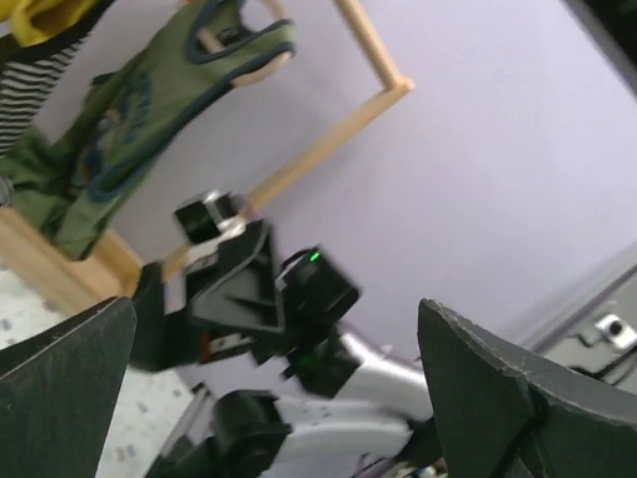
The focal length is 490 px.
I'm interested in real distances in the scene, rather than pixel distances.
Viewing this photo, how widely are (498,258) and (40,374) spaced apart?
0.87 m

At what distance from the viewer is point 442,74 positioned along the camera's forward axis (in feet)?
2.69

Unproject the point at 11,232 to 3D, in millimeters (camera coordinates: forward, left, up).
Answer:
(558, 362, 8)

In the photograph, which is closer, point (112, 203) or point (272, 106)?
point (112, 203)

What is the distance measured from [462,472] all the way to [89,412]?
0.09 meters

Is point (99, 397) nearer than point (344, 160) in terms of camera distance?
Yes

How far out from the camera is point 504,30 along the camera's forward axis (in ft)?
2.67

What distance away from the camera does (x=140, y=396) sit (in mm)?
652

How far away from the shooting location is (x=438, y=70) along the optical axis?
32.22 inches

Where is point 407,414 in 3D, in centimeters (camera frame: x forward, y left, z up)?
(62.6, -11.2, -22.3)

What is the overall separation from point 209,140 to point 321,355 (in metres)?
0.48

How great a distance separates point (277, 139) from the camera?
2.763 ft

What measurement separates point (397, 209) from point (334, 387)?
41.3cm

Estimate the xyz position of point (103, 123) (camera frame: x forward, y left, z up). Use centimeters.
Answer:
(70.4, 31.9, 17.1)

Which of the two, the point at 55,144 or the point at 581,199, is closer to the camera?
the point at 55,144

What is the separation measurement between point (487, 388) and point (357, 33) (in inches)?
27.43

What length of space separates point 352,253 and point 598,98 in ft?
1.63

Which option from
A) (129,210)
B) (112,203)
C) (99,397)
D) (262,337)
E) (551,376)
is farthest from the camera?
(129,210)

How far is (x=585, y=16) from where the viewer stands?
0.81 meters

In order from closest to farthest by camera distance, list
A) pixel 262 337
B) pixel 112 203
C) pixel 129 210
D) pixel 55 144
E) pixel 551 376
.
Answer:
pixel 551 376
pixel 262 337
pixel 112 203
pixel 55 144
pixel 129 210

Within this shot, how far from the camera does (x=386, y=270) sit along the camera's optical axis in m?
0.87

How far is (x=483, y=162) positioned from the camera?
848 millimetres

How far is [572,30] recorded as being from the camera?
81.7 centimetres
